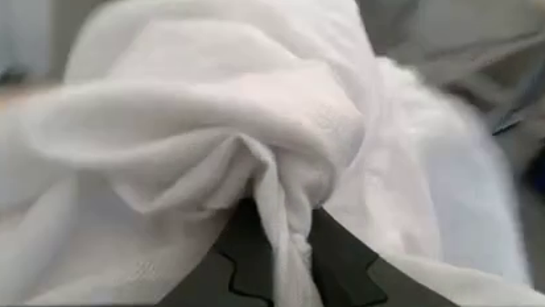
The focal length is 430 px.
Measure the big white cloth at x=214, y=128 to the spot at pixel x=292, y=193, straight line. -> 0.023 m
is the spot at pixel x=298, y=142 more distant from the lens than the spot at pixel x=425, y=69
Return a boolean. -> false
Can you estimate how far the spot at pixel x=350, y=240 is from the spot at pixel x=298, y=142? -> 0.025 m
Tell me if the big white cloth at x=214, y=128 is nearer to the camera than 0.15 m. Return a boolean. -> true
The spot at pixel x=133, y=195: less than 0.2 m from camera? Return a boolean. -> true
How far from the camera would you say the spot at pixel x=350, y=240 is? -> 0.082 m
the depth at the spot at pixel x=292, y=193? -> 0.094 m
